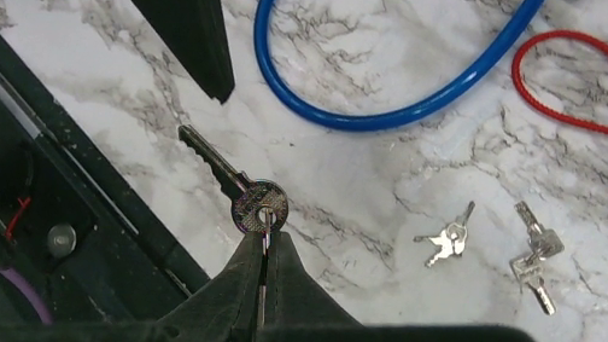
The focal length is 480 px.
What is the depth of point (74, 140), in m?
0.441
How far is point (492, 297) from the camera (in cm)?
32.4
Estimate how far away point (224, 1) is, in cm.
41.4
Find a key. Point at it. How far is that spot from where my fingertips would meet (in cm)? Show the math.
Where the fingertips would meet: pixel (269, 243), depth ≈ 14.9 cm
Key: pixel (544, 241), depth ≈ 31.9 cm
Ahead = object depth − fingertip depth = 31.9 − 14.9 = 17.0 cm
Right of the fingertips ≈ 18.0 cm
Down from the fingertips ≈ 2.2 cm
Straight-line distance = √(ahead² + right² + down²) = √(17.0² + 18.0² + 2.2²) = 24.9 cm
